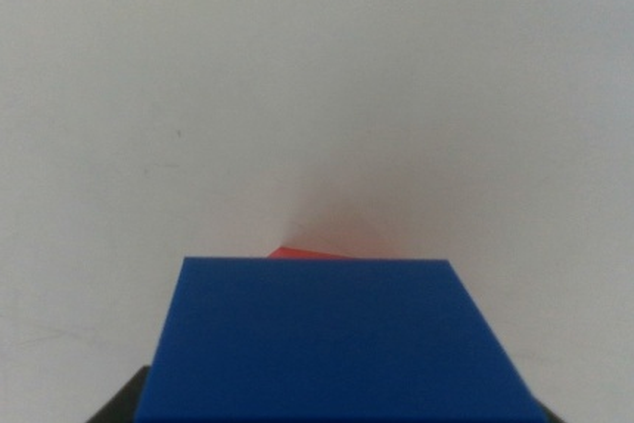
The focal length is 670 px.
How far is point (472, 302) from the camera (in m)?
0.14
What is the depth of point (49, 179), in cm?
24.1
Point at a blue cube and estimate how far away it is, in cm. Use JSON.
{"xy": [336, 367], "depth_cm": 11.3}
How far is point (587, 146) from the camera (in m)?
0.24
